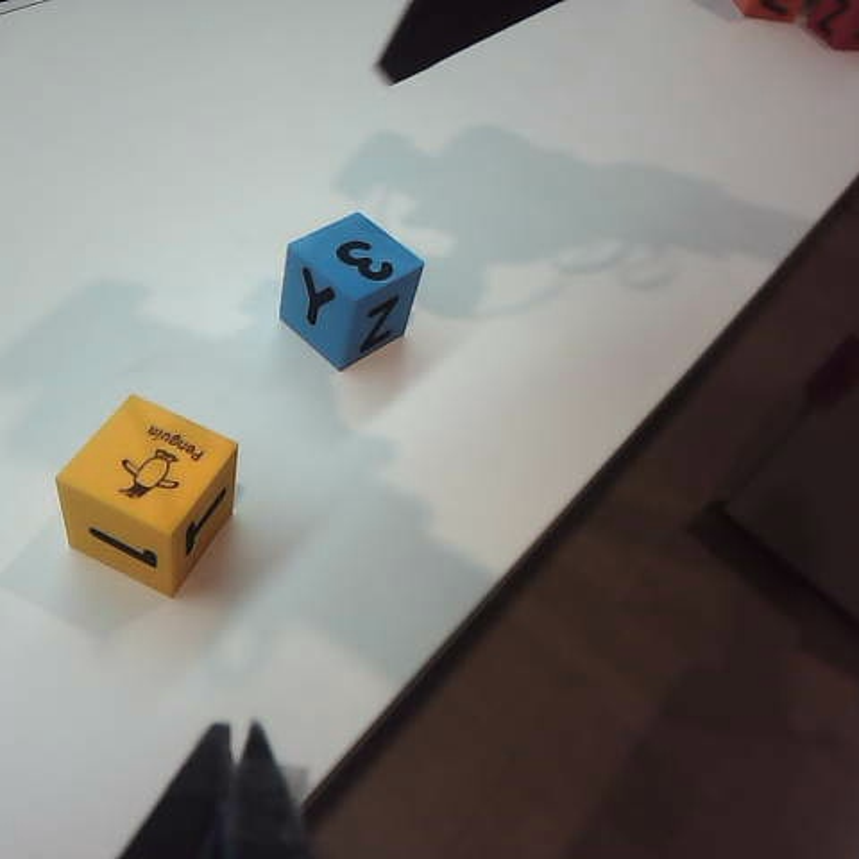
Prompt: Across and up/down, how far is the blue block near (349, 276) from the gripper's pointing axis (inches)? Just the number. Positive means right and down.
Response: [0.9, 1.8]

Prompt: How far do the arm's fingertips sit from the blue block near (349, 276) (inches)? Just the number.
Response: 12.7

